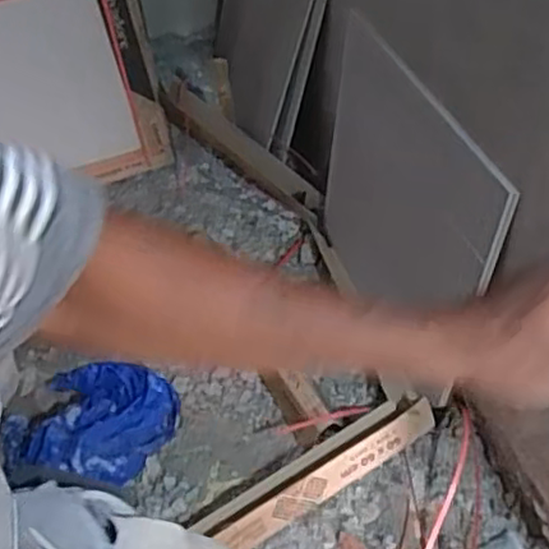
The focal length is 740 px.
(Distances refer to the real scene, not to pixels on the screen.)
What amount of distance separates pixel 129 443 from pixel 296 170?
78.3cm

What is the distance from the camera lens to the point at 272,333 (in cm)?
43.9

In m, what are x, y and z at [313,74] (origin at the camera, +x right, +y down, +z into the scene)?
(0.088, -0.451, 1.649)

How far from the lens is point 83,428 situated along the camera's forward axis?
1.461 meters

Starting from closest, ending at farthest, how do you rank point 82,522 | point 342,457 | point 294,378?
point 82,522 → point 342,457 → point 294,378

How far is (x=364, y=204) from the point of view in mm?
1762

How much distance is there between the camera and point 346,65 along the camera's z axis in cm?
151.9

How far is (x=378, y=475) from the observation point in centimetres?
141.4

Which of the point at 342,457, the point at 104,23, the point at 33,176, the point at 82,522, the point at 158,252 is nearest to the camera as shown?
the point at 33,176

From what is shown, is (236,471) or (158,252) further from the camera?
(236,471)

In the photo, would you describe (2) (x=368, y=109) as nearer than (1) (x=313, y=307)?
No

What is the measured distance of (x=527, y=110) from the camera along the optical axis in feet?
3.483

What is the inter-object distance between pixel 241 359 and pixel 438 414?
1071mm

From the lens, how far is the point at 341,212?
1.813 m

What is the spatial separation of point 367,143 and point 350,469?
0.691m

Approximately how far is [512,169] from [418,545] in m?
0.674

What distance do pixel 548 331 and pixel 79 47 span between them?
1.593 m

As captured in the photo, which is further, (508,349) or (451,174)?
(451,174)

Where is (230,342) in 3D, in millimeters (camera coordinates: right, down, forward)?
(-26, 40, 443)

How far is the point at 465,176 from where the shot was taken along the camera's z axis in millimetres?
1546

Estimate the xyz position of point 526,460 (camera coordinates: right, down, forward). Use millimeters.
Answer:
(413, 302, 1252)

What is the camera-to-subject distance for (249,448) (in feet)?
4.967

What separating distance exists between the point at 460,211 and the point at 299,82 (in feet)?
1.569
